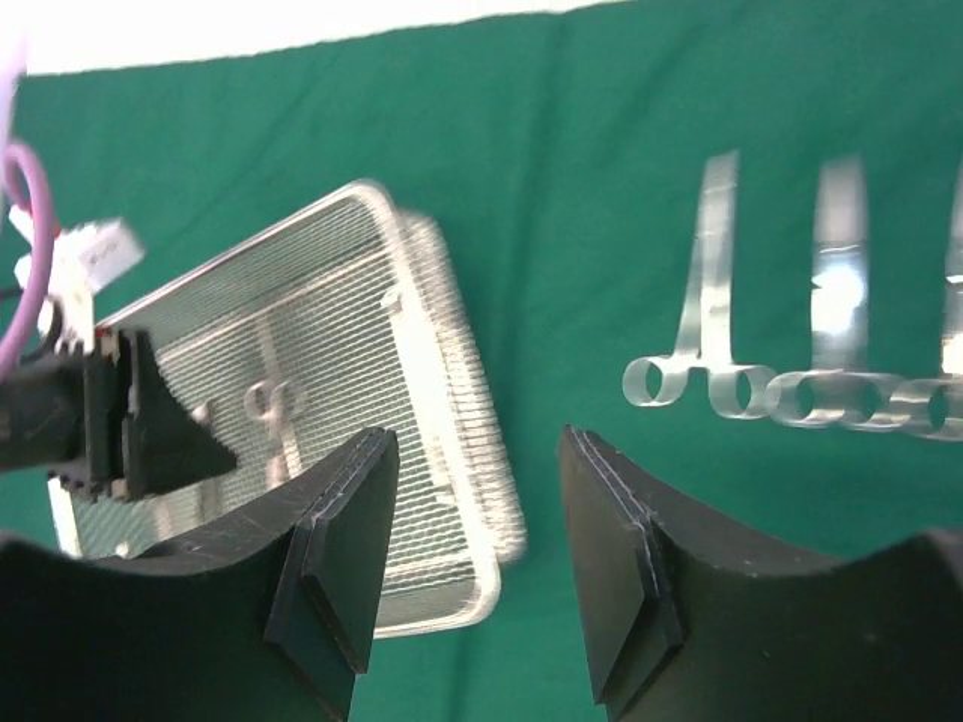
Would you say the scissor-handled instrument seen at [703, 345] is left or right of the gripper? right
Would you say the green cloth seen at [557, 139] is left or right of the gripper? right
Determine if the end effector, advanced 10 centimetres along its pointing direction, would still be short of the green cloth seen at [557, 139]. yes
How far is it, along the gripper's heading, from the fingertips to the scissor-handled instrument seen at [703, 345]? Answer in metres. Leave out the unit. 0.130
